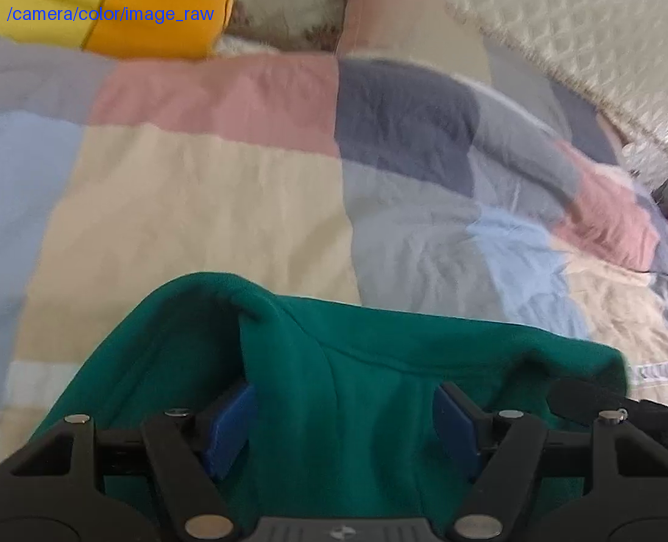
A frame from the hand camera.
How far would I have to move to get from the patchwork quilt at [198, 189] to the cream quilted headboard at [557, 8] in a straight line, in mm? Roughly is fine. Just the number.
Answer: 770
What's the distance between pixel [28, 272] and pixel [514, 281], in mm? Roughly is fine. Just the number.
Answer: 454
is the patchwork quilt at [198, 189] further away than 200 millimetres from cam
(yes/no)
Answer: yes
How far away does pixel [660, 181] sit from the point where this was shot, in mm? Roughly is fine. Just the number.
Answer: 1047
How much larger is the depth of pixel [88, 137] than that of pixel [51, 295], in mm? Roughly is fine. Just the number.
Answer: 86
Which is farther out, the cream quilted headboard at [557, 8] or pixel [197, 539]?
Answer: cream quilted headboard at [557, 8]
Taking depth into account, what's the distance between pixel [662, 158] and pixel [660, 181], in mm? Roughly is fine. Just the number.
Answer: 95
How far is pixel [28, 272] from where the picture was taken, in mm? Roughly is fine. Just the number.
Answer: 260
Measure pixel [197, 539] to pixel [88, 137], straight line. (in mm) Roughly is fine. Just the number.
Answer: 381
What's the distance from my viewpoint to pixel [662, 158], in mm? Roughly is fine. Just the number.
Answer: 980
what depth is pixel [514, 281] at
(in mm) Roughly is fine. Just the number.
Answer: 472
